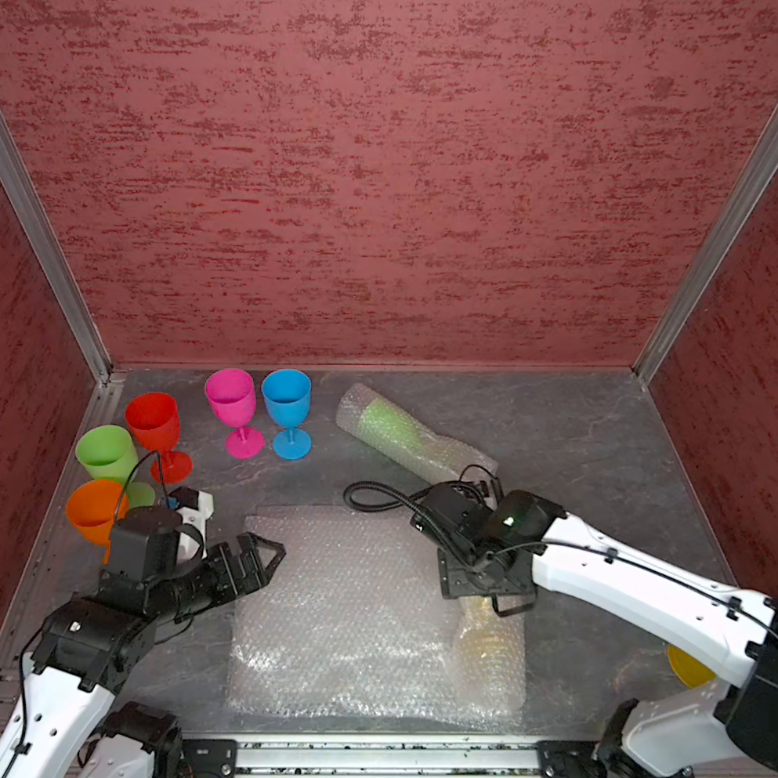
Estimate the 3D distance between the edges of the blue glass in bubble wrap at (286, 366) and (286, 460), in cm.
19.6
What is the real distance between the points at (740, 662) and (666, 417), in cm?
88.8
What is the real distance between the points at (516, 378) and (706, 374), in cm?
35.0
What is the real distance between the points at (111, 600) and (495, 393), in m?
0.873
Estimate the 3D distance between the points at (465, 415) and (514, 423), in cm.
9.9
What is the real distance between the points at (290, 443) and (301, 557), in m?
0.249
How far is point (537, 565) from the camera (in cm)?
53.1
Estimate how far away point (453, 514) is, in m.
0.619
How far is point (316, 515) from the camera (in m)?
0.979
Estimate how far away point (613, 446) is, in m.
1.118
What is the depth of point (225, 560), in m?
0.641
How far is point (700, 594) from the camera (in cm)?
46.5
